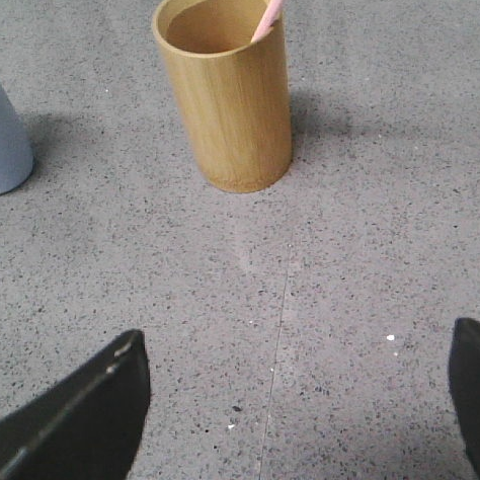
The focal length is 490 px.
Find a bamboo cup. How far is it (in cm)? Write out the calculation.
Position in the image: (229, 100)
Edge pixels: (175, 95), (288, 89)
Size in the image = √((288 − 175)² + (95 − 89)²) = 113 px
Actual size ≈ 7.5 cm
Distance from the camera = focal length × actual size ÷ size in the image = 490 × 7.5 ÷ 113 = 32.5 cm
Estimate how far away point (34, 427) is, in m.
0.075
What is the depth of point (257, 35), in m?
0.293
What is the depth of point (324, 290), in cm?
34.1
